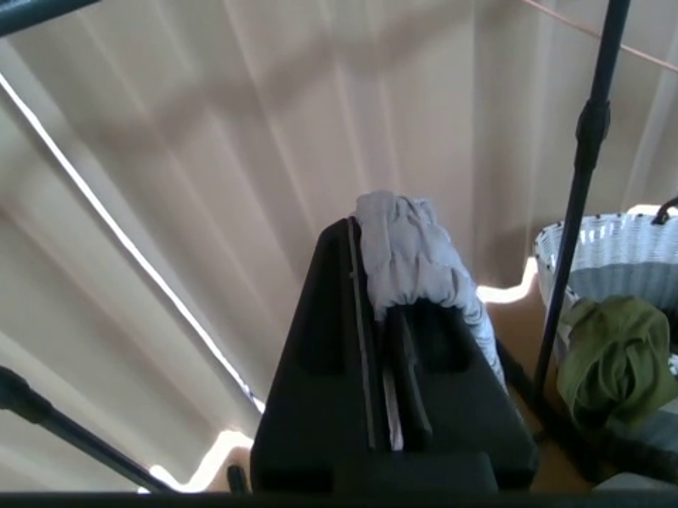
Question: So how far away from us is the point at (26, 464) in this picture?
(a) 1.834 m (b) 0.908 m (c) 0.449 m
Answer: b

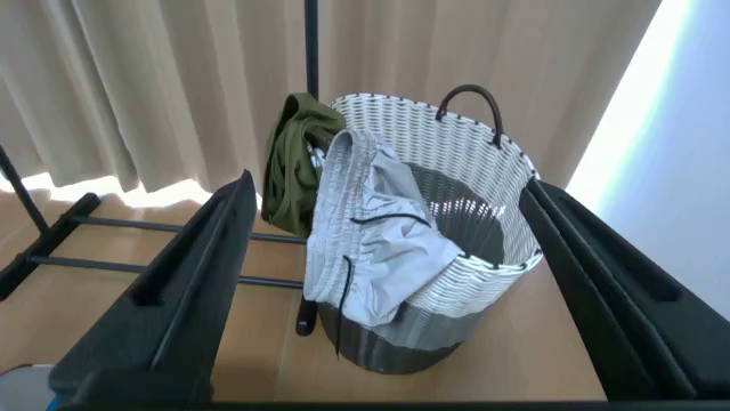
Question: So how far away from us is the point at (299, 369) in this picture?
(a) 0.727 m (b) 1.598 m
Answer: a

